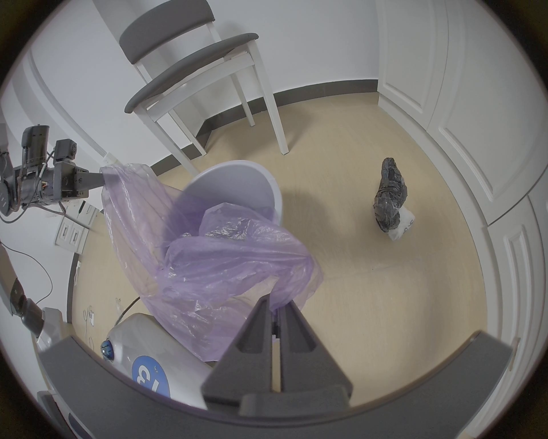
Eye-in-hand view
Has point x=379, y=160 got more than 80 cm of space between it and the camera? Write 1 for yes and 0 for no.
0
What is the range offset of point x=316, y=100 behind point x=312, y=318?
It's 43.8 cm farther away.
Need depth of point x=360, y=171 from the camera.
About 44.7 cm.
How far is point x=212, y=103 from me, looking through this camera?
The depth is 73.7 cm.
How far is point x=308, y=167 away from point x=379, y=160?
They're about 26.8 cm apart.
